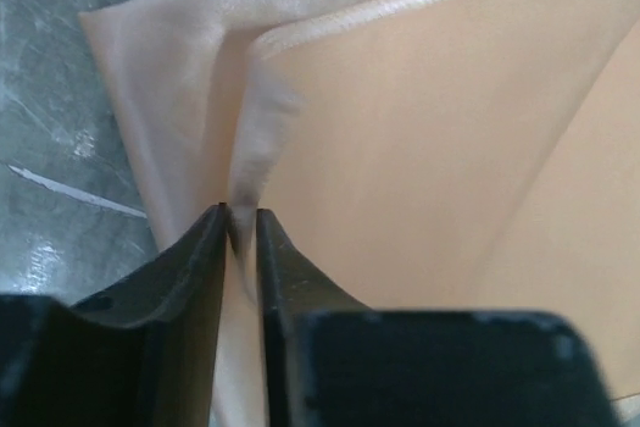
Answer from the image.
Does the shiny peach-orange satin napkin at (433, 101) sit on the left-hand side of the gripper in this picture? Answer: nope
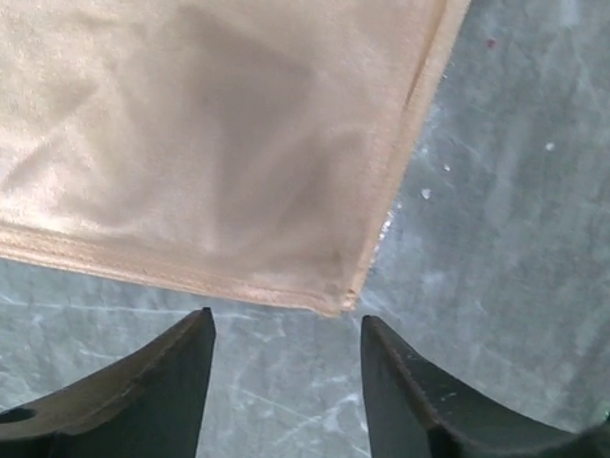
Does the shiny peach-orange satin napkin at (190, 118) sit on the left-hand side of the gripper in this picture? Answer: yep
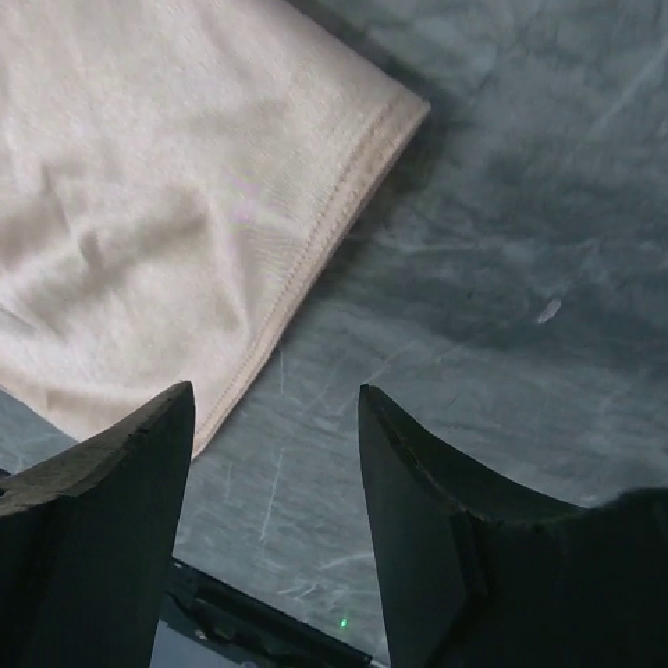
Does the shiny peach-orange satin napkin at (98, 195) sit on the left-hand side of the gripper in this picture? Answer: yep
